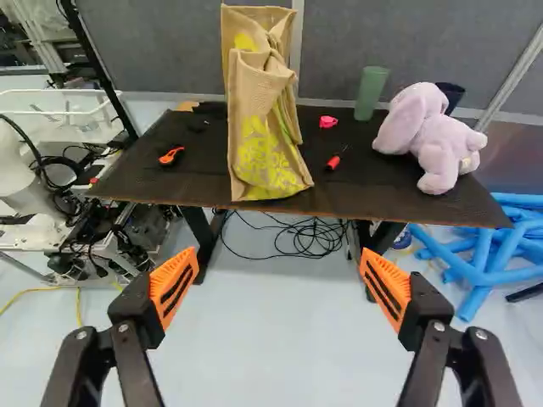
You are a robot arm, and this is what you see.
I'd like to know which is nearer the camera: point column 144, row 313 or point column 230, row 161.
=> Point column 144, row 313
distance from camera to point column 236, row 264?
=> 113.2 cm
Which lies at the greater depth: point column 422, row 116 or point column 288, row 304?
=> Point column 288, row 304
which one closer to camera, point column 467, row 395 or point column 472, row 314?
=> Point column 467, row 395
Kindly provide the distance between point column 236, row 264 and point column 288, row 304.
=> 36.0 cm
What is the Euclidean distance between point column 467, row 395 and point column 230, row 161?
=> 44.8 cm
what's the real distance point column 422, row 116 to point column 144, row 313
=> 68.0 cm
